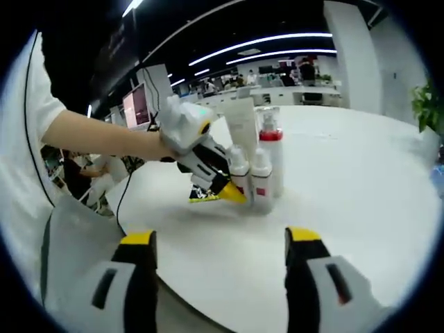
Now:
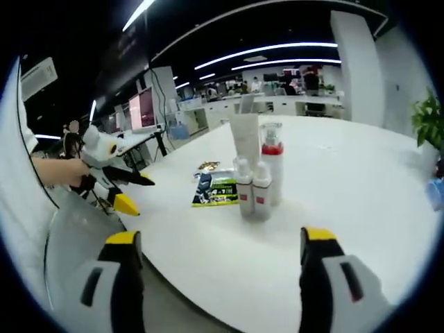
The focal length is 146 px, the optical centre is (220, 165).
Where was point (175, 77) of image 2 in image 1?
[170, 74]
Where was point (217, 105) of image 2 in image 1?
[213, 99]
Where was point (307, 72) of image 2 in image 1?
[303, 63]
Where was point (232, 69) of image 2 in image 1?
[226, 63]
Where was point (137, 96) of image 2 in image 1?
[130, 94]
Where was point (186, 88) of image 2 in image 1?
[181, 85]
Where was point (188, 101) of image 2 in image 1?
[184, 98]
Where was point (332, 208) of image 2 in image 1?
[338, 197]
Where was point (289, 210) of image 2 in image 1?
[293, 201]
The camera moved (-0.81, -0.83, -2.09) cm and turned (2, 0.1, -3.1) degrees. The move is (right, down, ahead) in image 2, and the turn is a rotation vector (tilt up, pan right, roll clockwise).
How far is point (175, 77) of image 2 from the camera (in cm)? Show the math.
Match in image 1: (170, 74)
Lens distortion: too large to triangulate
Depth by eye: about 465.3 cm
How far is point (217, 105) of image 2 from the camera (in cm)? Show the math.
Match in image 1: (213, 99)
Lens distortion: too large to triangulate
Depth by eye: about 276.4 cm
